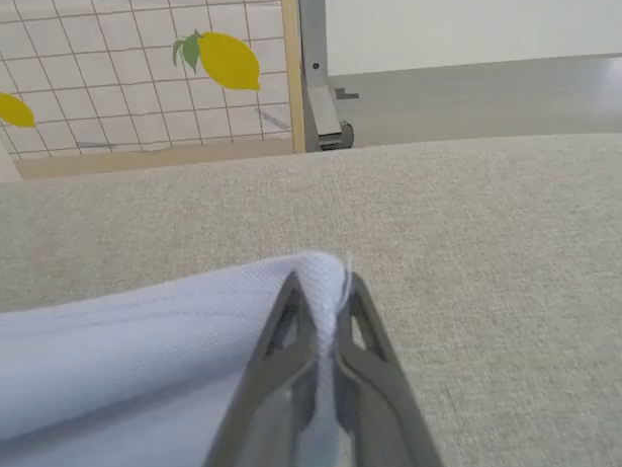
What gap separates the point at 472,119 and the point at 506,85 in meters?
0.120

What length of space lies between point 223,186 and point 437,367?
147 millimetres

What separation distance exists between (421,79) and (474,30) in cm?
13.0

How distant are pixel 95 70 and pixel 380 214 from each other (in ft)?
2.063

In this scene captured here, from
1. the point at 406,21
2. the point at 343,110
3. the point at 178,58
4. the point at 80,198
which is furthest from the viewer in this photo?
the point at 343,110

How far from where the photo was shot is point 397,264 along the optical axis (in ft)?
0.709

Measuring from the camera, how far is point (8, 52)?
0.685 meters

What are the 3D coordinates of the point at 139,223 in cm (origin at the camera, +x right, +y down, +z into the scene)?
(-8.4, -0.5, 24.4)

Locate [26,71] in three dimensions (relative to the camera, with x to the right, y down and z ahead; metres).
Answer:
(-0.408, -0.233, 0.708)

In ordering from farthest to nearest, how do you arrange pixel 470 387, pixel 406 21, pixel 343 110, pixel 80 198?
1. pixel 343 110
2. pixel 406 21
3. pixel 80 198
4. pixel 470 387

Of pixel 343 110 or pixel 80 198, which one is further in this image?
pixel 343 110

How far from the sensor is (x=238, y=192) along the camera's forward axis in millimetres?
260

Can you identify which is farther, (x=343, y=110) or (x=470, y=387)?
(x=343, y=110)

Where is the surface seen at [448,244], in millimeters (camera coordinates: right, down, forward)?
(63, 5, 225)

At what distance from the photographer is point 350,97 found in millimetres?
1001

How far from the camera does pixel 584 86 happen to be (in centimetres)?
103.4

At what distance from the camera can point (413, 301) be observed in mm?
200

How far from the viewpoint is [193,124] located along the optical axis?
0.792 meters

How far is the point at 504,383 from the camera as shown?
0.172 metres

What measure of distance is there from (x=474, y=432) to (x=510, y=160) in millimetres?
171

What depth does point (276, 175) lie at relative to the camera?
0.274 meters

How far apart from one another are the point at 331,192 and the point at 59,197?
146 mm

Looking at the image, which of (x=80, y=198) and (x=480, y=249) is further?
(x=80, y=198)
